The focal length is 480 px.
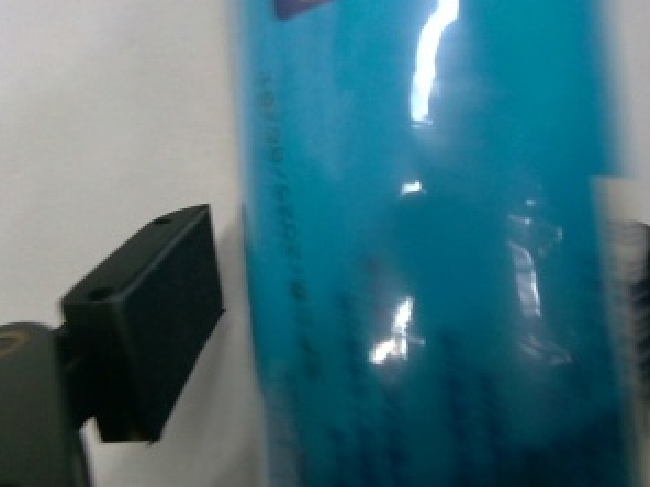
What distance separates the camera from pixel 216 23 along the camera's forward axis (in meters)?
0.105

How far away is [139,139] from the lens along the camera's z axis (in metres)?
0.106

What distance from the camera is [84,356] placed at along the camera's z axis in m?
0.073

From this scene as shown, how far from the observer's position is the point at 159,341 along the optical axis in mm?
78

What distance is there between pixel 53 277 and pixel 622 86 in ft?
0.428

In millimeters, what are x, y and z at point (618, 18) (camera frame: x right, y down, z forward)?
(66, -50, 101)

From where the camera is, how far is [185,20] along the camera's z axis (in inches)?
4.16

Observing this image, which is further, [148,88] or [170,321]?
[148,88]

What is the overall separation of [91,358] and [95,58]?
0.068 metres

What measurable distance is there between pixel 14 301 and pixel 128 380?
49mm

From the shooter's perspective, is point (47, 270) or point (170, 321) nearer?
point (170, 321)

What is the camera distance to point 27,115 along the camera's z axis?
10.7cm

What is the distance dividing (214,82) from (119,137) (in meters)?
0.023

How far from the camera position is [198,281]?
0.292 ft

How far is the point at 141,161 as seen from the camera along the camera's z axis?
0.345 ft

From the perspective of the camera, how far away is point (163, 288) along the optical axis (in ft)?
0.260

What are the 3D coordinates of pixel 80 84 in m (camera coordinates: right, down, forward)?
(-0.052, -0.034, 0.107)

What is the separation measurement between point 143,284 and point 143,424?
0.074 ft

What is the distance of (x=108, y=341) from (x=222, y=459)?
0.045m

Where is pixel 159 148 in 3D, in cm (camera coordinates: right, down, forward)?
(-3.5, -2.0, 10.5)

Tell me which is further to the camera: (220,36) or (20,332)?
(220,36)
